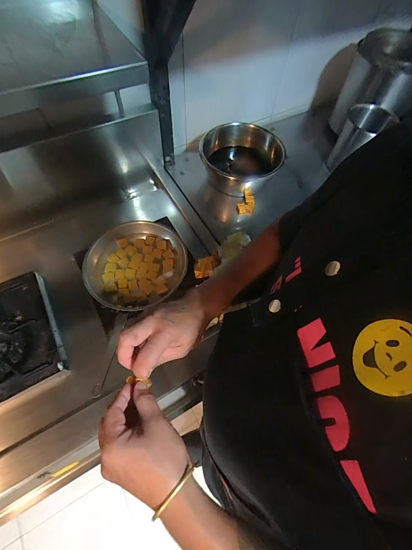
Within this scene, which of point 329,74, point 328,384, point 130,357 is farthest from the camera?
point 329,74

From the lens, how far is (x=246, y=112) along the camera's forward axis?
1.108 meters

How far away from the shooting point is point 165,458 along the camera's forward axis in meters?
0.265

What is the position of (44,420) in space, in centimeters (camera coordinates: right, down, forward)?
(-36.1, 32.6, 56.1)

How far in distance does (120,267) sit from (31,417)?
394 mm

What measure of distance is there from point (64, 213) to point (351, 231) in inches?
33.39

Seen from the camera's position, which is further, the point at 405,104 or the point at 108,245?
the point at 405,104

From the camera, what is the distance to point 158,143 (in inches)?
33.10

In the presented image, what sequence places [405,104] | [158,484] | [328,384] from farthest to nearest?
1. [405,104]
2. [158,484]
3. [328,384]

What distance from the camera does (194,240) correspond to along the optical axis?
2.888 feet

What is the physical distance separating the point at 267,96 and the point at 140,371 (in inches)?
48.03

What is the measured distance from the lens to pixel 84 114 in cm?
67.0

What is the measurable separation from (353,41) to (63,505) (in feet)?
7.263

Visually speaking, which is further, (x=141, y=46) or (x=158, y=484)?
(x=141, y=46)

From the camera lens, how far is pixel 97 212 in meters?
0.865

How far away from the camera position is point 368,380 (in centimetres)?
17.1

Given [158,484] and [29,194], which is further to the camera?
[29,194]

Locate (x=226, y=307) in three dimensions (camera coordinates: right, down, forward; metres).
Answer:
(0.032, 0.052, 0.400)

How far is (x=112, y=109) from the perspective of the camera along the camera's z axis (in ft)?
2.290

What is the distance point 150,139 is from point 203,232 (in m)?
0.349

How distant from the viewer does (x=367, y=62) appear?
35.64 inches

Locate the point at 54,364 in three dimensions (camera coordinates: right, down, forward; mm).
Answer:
(-357, 210, 589)

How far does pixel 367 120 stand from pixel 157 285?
858mm
